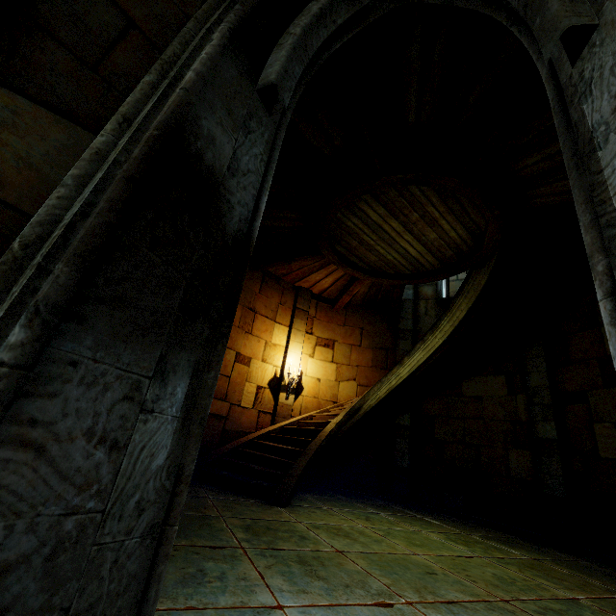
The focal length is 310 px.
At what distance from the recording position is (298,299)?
9906mm

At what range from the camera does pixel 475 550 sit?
452 centimetres

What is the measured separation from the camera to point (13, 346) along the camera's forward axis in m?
0.71

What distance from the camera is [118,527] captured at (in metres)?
0.92

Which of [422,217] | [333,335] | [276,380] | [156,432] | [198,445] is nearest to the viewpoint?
[156,432]

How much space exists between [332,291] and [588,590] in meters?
7.96

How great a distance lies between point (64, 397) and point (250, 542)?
3.33m

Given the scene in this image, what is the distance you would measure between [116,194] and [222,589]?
2688 millimetres

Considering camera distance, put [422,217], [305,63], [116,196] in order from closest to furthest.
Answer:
[116,196]
[305,63]
[422,217]

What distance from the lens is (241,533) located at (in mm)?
3486

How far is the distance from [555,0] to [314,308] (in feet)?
29.8

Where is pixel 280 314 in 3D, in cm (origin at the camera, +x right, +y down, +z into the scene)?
(-85, 19, 953)

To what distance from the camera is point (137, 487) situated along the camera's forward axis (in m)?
0.98

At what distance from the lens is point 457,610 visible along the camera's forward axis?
2500mm

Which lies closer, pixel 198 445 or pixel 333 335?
pixel 198 445

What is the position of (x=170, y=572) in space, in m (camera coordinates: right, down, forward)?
(-1.04, 2.00, 2.33)

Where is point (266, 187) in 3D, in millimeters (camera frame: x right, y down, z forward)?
(-228, -656, 1674)

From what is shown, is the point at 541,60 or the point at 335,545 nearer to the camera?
the point at 541,60

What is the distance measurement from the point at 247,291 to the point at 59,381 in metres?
8.01

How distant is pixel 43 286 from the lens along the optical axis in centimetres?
79

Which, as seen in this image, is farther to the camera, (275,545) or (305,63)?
(275,545)

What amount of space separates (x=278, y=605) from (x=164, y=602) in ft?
2.47

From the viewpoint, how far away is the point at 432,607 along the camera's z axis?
97.5 inches
